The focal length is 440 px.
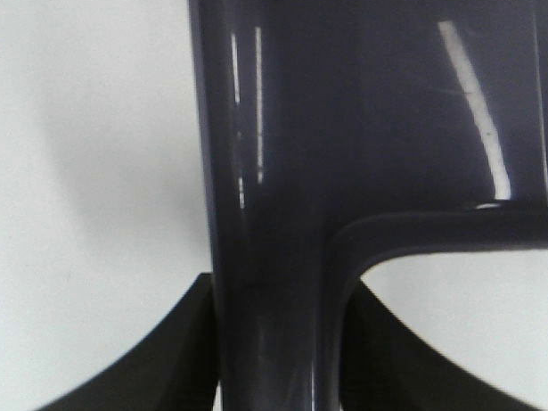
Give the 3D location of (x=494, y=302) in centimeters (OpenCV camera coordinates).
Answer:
(8.0, 3.5, 16.2)

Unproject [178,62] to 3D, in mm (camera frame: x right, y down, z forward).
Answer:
(-29, -43, 131)

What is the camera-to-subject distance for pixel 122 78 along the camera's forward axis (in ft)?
0.44

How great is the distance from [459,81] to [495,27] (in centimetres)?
1.6

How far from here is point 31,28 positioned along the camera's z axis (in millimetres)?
129

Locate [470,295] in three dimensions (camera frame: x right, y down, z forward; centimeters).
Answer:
(7.1, 3.2, 16.1)

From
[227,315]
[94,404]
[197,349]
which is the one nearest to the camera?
[94,404]

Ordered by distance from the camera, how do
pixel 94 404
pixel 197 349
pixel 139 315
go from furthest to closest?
1. pixel 139 315
2. pixel 197 349
3. pixel 94 404

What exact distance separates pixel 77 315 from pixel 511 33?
0.17 metres

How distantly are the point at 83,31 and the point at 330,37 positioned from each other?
0.07m

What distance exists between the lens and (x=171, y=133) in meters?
0.14

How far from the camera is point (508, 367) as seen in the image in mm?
174

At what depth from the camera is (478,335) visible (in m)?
0.17

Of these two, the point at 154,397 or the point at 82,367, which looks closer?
the point at 154,397

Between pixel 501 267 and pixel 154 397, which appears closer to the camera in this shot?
pixel 154 397

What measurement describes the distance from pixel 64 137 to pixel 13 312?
0.252 ft

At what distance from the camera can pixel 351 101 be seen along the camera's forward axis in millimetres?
116

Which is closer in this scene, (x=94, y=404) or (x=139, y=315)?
(x=94, y=404)

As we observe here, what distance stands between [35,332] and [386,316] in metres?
0.15

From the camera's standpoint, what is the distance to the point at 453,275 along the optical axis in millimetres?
158

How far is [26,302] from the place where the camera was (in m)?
0.17

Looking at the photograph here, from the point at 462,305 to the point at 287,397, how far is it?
7.6 cm

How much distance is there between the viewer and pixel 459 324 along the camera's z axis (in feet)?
0.55
